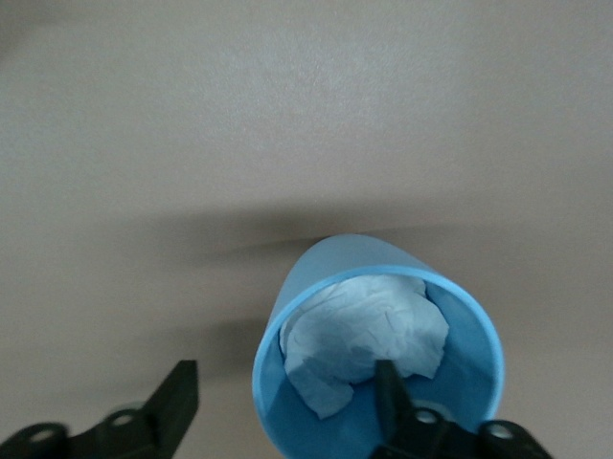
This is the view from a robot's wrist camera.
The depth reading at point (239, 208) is 20.9cm.
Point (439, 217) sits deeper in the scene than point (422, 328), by 5.2cm.
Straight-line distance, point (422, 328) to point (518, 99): 13.7cm.
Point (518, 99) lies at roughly 20.1cm from the camera.
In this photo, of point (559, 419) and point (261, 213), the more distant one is point (559, 419).
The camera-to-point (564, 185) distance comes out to 21.1cm.
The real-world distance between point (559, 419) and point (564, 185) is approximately 15.5cm.
